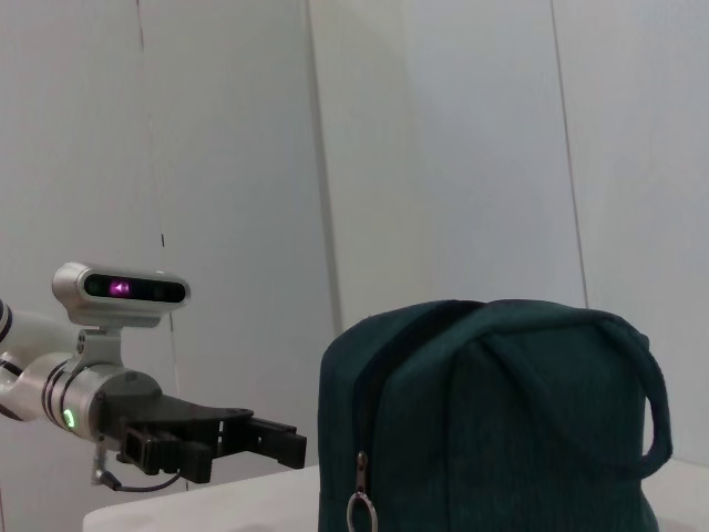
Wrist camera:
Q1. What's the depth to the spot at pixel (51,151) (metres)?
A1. 1.34

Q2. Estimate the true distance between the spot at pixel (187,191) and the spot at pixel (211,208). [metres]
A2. 0.06

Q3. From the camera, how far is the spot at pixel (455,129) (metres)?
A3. 0.99

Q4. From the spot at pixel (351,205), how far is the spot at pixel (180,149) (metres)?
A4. 0.39

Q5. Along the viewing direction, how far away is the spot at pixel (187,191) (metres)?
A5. 1.42

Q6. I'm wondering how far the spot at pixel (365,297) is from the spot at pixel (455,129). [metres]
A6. 0.46

